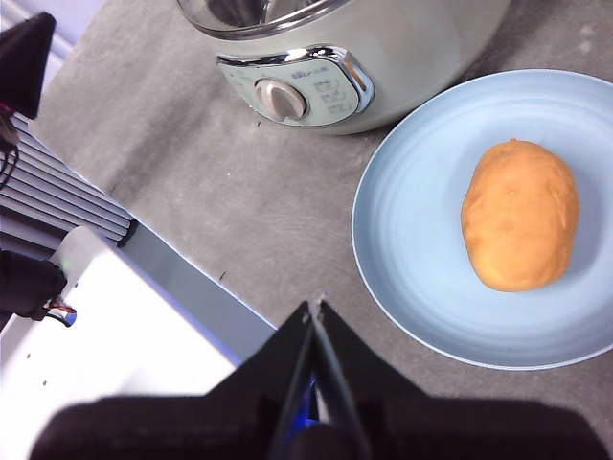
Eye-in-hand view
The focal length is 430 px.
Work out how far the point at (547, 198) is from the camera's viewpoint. 23.0 cm or so.
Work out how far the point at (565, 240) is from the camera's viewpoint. 23.3 cm or so.
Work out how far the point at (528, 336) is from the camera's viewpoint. 25.5 cm or so.
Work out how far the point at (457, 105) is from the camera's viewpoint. 32.1 cm or so.
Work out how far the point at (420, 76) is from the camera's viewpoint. 30.1 cm or so.
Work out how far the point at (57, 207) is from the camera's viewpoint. 145.7 cm or so.
